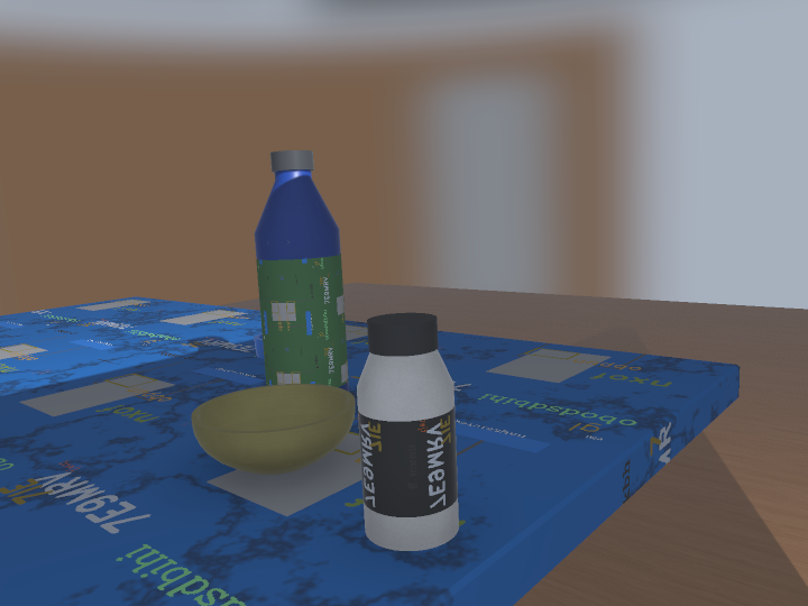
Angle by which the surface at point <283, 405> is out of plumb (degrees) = 22 deg
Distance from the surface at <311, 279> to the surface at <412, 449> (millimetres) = 210 mm
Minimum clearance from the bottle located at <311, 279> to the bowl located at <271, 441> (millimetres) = 38 mm
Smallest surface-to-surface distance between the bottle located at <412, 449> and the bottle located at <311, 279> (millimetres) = 162 mm
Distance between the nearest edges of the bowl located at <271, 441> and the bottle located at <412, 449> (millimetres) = 48 mm
